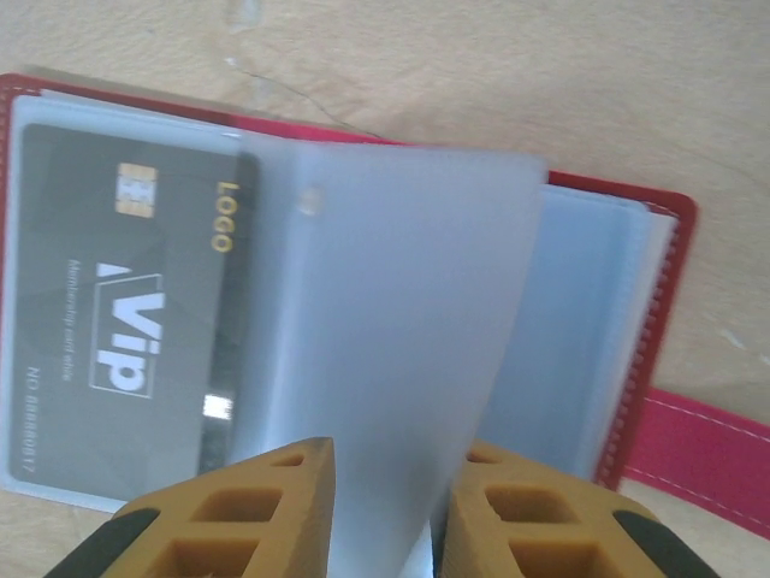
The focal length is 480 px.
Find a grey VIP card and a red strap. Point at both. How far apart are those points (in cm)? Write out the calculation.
Grey VIP card: at (132, 247), depth: about 10.7 cm
Red strap: at (704, 454), depth: about 10.2 cm
Gap in the image plane: about 13.5 cm
Depth gap = 10.7 - 10.2 = 0.5 cm
Straight-line distance = sqrt(gap in the image plane^2 + depth gap^2) = sqrt(13.5^2 + 0.5^2) = 13.5 cm
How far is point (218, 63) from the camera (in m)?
0.108
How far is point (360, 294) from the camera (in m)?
0.106
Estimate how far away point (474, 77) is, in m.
0.101
